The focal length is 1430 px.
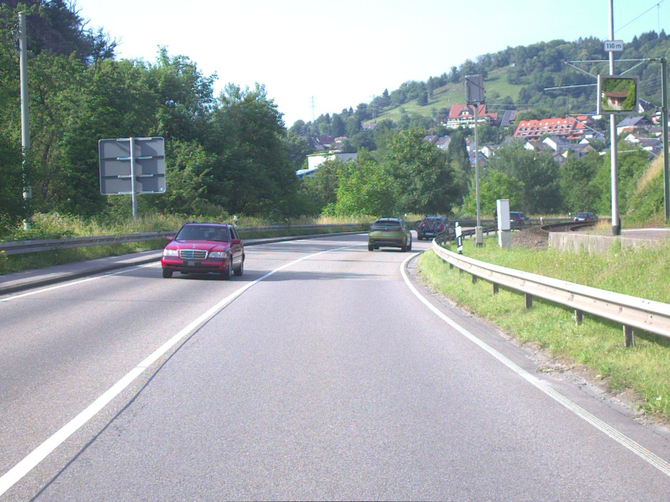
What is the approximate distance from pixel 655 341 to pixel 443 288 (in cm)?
1555

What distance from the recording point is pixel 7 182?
38828 mm

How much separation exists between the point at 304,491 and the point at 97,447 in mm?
2015

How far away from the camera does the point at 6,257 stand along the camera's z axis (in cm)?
3323

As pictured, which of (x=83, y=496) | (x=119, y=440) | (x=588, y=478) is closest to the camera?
(x=83, y=496)

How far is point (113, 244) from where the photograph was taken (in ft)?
153

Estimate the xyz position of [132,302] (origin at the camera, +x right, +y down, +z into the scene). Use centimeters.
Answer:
(-342, 87, 2420)

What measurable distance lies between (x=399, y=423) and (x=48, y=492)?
11.4 ft

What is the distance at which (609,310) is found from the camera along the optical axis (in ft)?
51.8

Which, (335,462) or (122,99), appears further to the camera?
(122,99)

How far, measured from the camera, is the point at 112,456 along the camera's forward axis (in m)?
9.04

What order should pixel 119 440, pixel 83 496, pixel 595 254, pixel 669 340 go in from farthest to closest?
pixel 595 254
pixel 669 340
pixel 119 440
pixel 83 496

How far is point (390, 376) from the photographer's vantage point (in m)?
13.7

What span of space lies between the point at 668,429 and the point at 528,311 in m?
10.4

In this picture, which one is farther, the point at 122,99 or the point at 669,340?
the point at 122,99

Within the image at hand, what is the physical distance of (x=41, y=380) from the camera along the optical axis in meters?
13.0

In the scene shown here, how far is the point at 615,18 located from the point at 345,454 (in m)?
18.1

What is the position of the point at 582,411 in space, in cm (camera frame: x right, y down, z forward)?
(196, 126, 1140)

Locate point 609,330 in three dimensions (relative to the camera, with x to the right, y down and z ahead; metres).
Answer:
(3.09, 0.89, 16.17)

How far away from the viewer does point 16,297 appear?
24634 mm

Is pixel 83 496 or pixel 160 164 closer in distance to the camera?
pixel 83 496

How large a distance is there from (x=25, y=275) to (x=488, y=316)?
461 inches

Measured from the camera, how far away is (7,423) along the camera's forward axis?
1034cm
